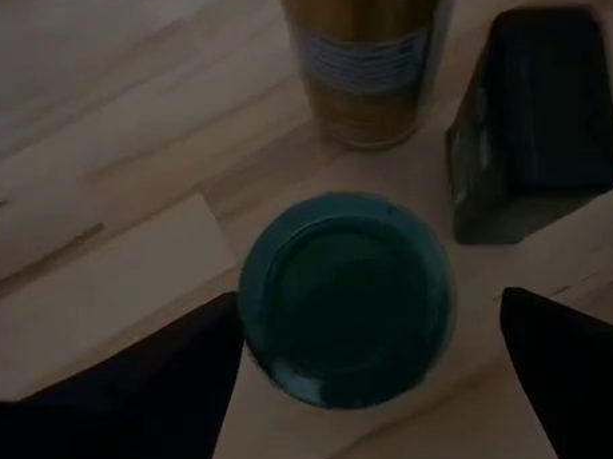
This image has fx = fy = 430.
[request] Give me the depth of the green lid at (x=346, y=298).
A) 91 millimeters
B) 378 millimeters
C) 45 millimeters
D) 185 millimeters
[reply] A)
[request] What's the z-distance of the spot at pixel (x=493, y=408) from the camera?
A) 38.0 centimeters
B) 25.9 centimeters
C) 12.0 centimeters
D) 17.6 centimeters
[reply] D)
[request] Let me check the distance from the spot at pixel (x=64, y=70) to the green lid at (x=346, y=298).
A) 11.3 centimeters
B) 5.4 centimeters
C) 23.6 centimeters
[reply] C)
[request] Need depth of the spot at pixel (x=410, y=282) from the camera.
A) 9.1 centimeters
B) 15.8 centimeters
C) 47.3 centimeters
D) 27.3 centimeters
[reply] A)
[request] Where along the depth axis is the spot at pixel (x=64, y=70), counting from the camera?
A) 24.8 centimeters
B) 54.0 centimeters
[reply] A)
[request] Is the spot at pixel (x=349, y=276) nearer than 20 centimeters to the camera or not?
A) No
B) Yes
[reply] B)
